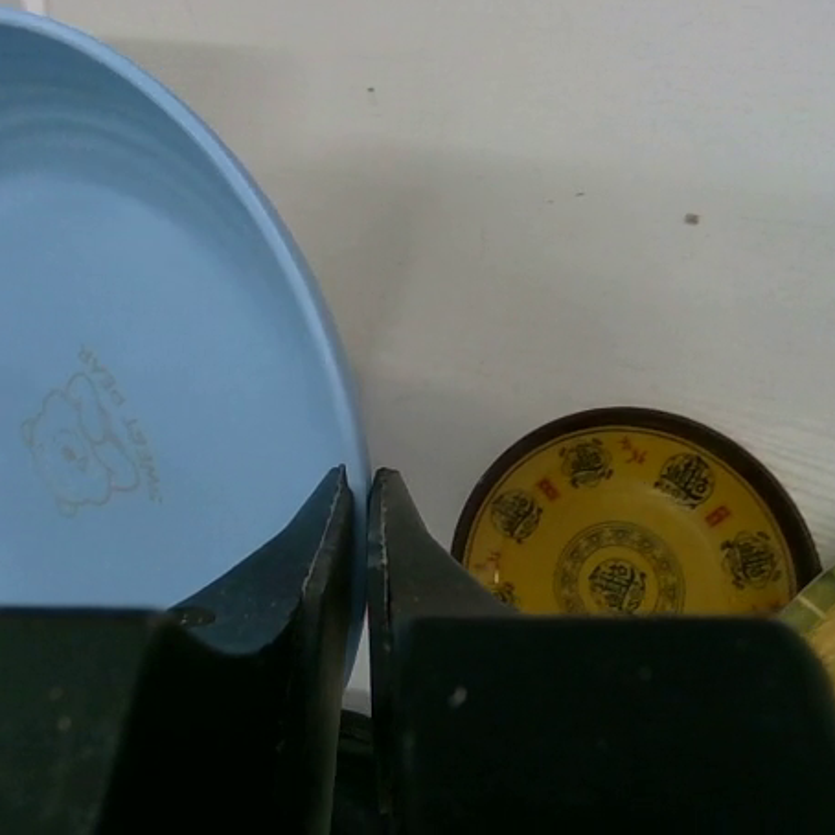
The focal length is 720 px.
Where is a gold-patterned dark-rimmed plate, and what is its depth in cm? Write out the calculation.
Location: (618, 512)
Edges: (464, 511), (797, 511)
Size in the image = 797 - 464 = 333 px
Real size ≈ 13.7 cm
Depth = focal length × real size / size in the image = 720 × 13.7 / 333 = 29.6 cm
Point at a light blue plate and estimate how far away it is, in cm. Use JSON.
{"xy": [74, 361], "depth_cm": 18.8}
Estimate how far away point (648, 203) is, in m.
0.344
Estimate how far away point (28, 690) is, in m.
0.031
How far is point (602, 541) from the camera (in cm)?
31.8
